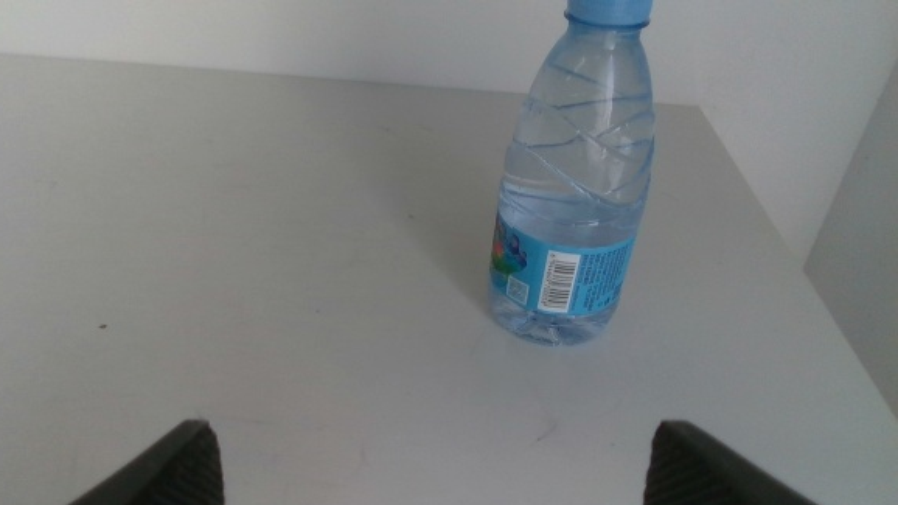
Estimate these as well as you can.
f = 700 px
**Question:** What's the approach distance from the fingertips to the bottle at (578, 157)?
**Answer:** 181 mm

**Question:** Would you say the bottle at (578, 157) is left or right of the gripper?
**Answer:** Right

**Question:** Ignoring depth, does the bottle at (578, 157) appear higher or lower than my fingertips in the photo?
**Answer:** Higher

